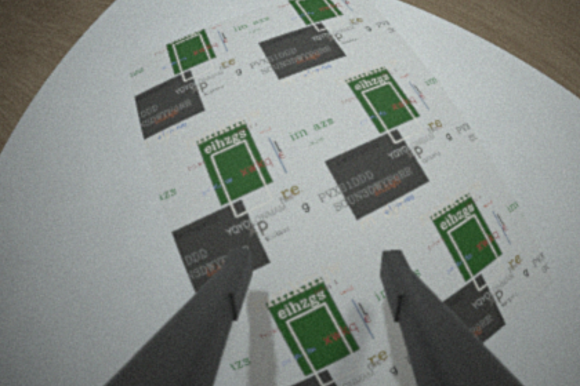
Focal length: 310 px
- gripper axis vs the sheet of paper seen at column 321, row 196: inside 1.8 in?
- yep
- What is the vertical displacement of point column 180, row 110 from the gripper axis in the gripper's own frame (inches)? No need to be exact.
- up 3 in
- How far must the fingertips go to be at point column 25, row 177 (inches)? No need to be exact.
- ~9 in
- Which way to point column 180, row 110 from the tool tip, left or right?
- left
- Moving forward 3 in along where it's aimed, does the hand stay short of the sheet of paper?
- nope
